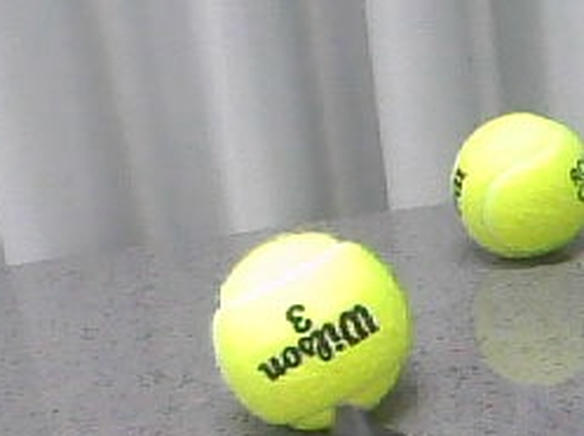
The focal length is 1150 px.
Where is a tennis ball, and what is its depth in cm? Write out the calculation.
Pixel: (308, 331)
Endpoints: (218, 369), (400, 287)
Span in pixels = sqrt((400 - 218)^2 + (369 - 287)^2) = 200 px
Physical span: about 6.7 cm
Depth = focal length * physical span / span in pixels = 1150 * 6.7 / 200 = 38.5 cm
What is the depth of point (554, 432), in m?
0.373
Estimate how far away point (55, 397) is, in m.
0.469
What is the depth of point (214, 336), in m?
0.392
